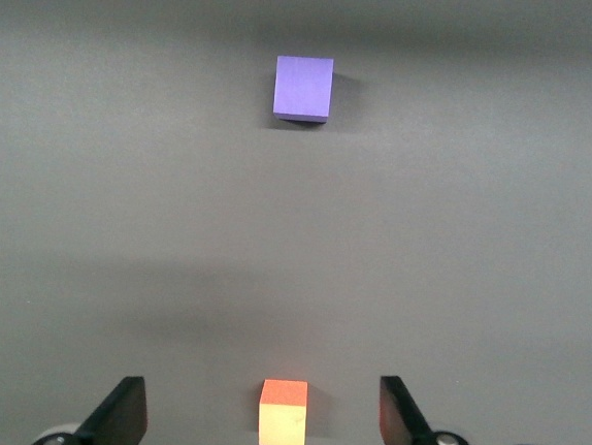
The vector from the purple block @ [302, 92] to the orange block @ [282, 425] has a length of 0.410 meters.
Side to side, the width of the purple block @ [302, 92] is about 0.060 meters.
The camera sees the purple block @ [302, 92] at a depth of 0.438 meters.
Along the camera's viewing axis, the orange block @ [282, 425] is 0.516 meters out.
